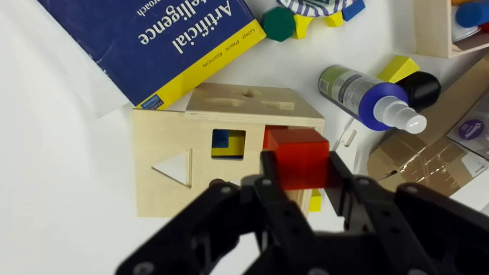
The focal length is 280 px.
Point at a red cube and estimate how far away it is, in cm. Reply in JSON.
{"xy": [303, 164], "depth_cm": 15.7}
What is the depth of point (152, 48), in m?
0.328
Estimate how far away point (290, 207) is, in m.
0.100
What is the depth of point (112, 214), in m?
0.470
